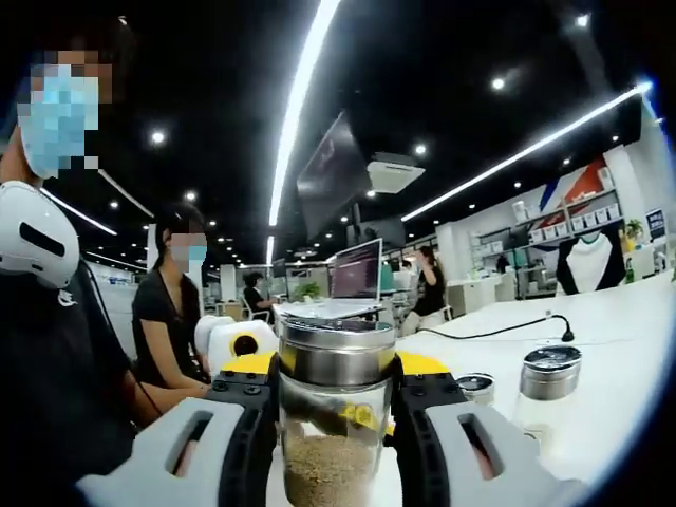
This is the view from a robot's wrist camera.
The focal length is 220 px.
- Which is closer to where the photo was taken from, the spot at pixel column 470, row 195 or the spot at pixel column 346, row 350?
- The spot at pixel column 346, row 350
- i need the depth for the spot at pixel column 323, row 365
A rough figure will do. Say it as you would aloud.
- Eight centimetres
- From this vantage point, how far off is the spot at pixel column 364, row 356? A rough figure will do. Say it as you would aloud.
- Eight centimetres
- depth check: the spot at pixel column 437, row 233 beyond the spot at pixel column 250, row 385? Return a boolean.
- True
- In three-dimensional space, how far apart are the spot at pixel column 464, row 333 and the spot at pixel column 437, row 233? A rough figure will do. Say it as you would aloud.
- Five hundred forty-eight centimetres
